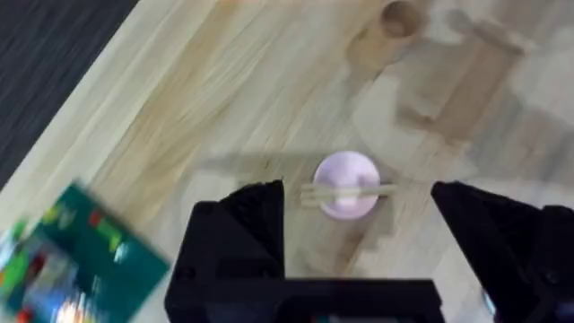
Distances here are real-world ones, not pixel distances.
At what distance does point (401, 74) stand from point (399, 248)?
0.21 metres

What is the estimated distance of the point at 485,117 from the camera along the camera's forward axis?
409mm

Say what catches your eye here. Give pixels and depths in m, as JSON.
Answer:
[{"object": "pink plate", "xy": [346, 172], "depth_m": 0.397}, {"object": "fork", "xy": [348, 192], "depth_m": 0.394}]

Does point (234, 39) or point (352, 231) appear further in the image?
point (234, 39)

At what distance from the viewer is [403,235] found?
394 millimetres

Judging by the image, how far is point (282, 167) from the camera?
404 millimetres

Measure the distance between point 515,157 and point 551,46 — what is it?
0.15m

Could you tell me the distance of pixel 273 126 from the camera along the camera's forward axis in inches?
16.12

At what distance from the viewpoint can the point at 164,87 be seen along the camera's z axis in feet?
1.36

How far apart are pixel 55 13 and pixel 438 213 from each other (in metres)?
1.61

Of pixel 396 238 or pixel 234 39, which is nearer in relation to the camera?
pixel 396 238

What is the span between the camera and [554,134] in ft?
1.33

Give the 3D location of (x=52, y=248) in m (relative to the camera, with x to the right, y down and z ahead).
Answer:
(-0.253, 0.091, 0.356)

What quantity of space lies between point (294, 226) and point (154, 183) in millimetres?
180

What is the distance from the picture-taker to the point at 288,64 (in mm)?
417

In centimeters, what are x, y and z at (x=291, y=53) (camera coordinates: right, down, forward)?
(1.0, -14.3, 41.9)

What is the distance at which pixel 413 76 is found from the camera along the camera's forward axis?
1.360 ft
